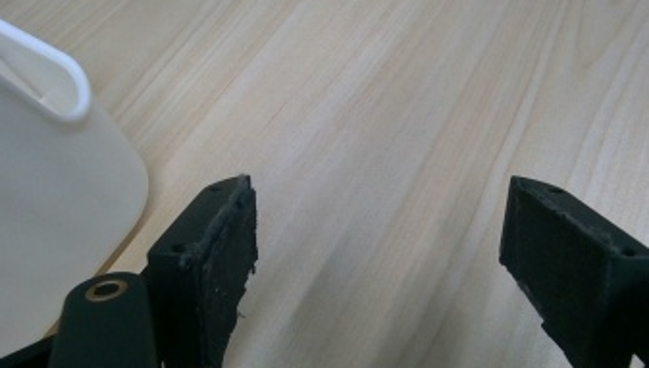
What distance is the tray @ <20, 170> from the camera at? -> The distance from the camera to the tray @ <20, 170> is 9 centimeters.
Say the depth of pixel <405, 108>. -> Judging by eye, pixel <405, 108> is 16 centimeters from the camera.
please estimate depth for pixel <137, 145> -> Looking through the camera, pixel <137, 145> is about 16 centimeters away.
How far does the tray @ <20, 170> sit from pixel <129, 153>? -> The tray @ <20, 170> lies at a distance from pixel <129, 153> of about 4 centimeters.
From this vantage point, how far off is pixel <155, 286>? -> Pixel <155, 286> sits 7 centimeters from the camera.
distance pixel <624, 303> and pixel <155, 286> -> Taking depth into account, pixel <624, 303> and pixel <155, 286> are 8 centimeters apart.
